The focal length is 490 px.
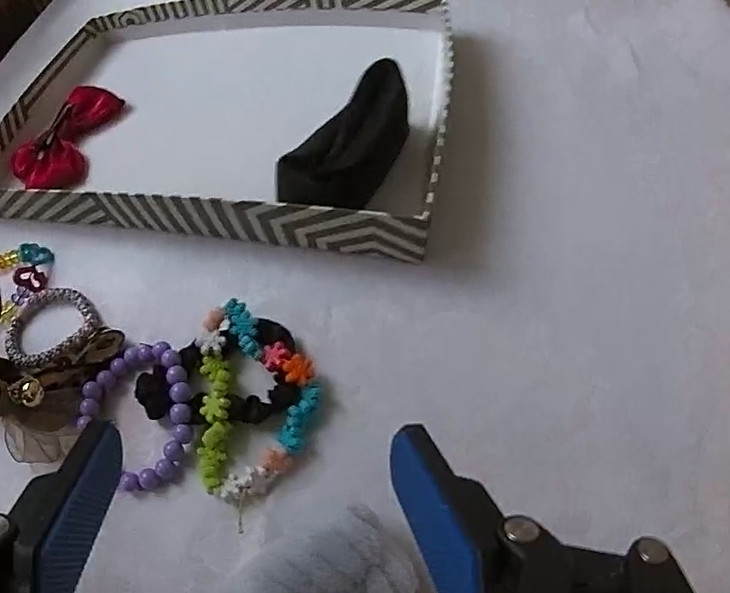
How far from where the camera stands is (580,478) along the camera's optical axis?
0.19 meters

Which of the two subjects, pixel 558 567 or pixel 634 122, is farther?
pixel 634 122

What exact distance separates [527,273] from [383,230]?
78mm

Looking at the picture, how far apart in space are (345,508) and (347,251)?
0.421 ft

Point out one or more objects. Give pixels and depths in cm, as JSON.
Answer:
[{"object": "striped shallow box", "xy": [193, 219], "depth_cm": 24.0}, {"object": "black scrunchie", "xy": [253, 409], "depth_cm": 20.0}, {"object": "white table", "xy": [630, 316], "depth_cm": 22.3}, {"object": "red bow", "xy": [67, 133], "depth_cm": 30.1}]

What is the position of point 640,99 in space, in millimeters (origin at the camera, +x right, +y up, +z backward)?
(215, 142, -302)

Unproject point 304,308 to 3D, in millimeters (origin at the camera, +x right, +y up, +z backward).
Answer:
(-29, -6, -233)

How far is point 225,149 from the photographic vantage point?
29.1 centimetres

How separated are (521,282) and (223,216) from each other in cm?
15.1

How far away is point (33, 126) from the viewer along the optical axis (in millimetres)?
317

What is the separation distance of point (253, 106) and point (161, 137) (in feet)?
0.22

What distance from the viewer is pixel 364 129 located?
229 millimetres

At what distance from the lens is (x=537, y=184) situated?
0.866 feet

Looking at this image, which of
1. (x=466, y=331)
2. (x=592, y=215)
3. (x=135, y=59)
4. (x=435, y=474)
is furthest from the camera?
(x=135, y=59)

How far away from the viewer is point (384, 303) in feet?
0.76

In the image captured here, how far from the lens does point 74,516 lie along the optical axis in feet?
0.24

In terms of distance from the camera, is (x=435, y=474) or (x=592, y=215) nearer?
(x=435, y=474)

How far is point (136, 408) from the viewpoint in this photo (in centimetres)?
21.0
